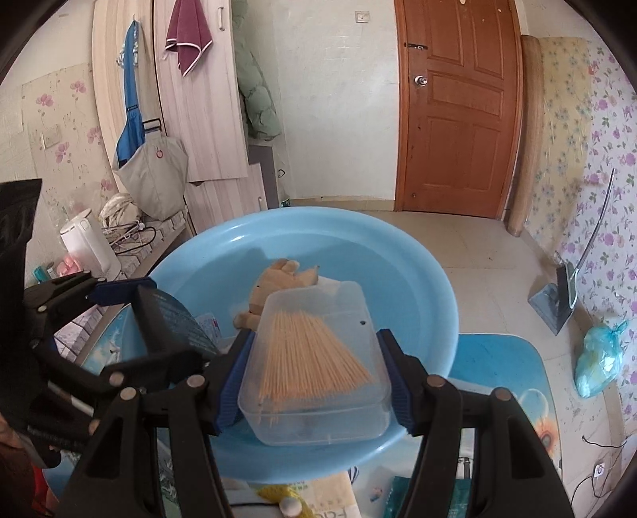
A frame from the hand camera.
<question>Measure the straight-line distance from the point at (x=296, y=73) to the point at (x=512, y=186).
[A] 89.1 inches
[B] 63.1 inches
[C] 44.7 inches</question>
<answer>[B] 63.1 inches</answer>
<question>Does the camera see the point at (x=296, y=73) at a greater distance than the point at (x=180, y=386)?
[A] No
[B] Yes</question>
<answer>[B] Yes</answer>
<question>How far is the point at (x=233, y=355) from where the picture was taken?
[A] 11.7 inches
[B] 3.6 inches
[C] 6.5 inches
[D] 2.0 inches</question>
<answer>[B] 3.6 inches</answer>
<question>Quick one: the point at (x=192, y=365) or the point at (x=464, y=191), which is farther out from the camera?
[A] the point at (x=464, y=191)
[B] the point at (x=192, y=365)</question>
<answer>[A] the point at (x=464, y=191)</answer>
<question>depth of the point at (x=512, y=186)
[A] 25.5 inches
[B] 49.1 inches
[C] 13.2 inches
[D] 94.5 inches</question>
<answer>[B] 49.1 inches</answer>
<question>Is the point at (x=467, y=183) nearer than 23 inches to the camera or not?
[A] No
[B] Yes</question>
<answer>[A] No</answer>
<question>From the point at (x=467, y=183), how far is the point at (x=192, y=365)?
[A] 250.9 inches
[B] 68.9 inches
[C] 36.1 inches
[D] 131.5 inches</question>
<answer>[B] 68.9 inches</answer>
